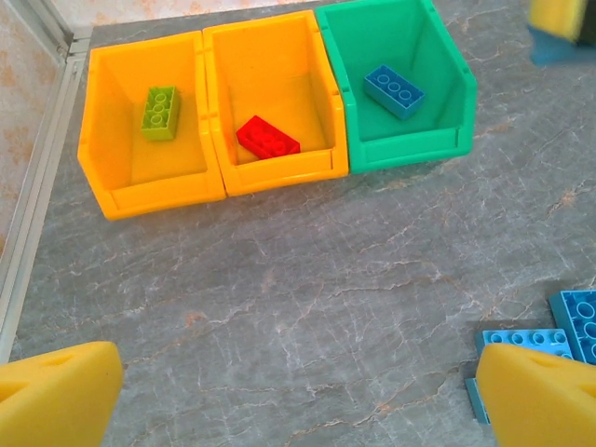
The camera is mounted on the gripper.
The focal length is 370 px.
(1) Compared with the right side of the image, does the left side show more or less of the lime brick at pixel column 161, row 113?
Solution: more
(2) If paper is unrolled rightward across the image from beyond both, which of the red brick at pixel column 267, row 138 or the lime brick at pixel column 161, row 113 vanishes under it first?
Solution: the lime brick
